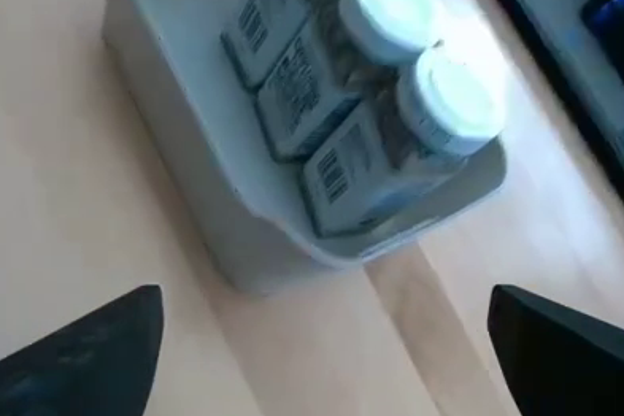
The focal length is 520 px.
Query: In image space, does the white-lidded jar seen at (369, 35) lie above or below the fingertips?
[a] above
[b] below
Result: a
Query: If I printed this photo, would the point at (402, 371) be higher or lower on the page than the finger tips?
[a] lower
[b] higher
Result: a
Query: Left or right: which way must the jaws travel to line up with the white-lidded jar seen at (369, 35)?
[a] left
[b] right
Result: b
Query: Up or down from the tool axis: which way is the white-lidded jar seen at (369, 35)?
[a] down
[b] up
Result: b
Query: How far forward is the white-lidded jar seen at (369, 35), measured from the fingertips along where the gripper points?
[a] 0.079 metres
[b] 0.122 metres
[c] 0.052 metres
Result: b
